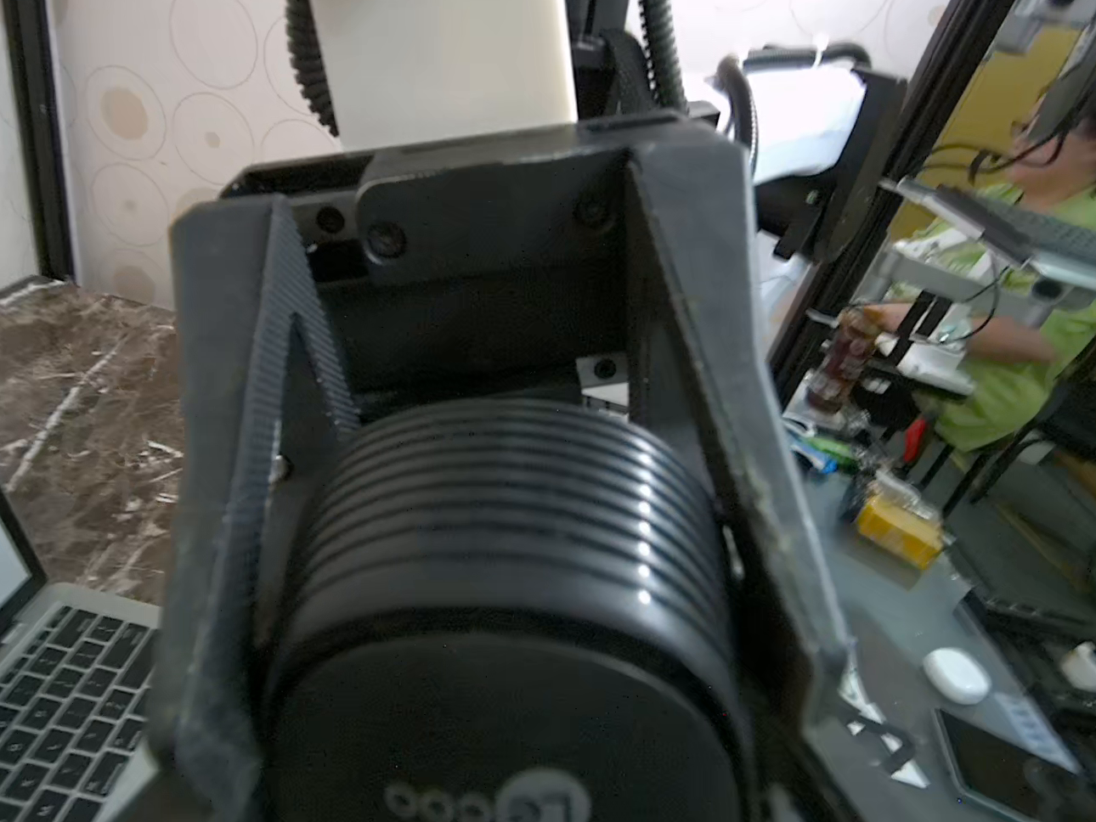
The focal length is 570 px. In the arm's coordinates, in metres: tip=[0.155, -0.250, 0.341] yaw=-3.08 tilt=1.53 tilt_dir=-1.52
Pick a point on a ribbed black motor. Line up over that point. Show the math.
Ribbed black motor: at (502, 553)
Spot straight below the gripper: (517, 677)
Gap right in the image ≈ -0.011 m
Gap up in the image ≈ -0.020 m (measured parallel to the ground, though from here the point appears above the landing spot)
Image right, in the arm's axes = (cos(yaw), sin(yaw)) = (cos(-3.08), sin(-3.08)) = (-0.998, -0.062)
Image up, in the arm's axes = (-sin(yaw), cos(yaw)) = (0.062, -0.998)
Move = gap right × image right + gap up × image up = -0.011 × (-0.998, -0.062) + (-0.020) × (0.062, -0.998) = (0.010, 0.021) m
New position = tip + move = (0.155, -0.250) + (0.010, 0.021) = (0.165, -0.229) m
Distance to move = √(0.010² + 0.021²) = 0.023 m
Already lined up (within 0.02 m)? 0.023 ≥ 0.02, so no
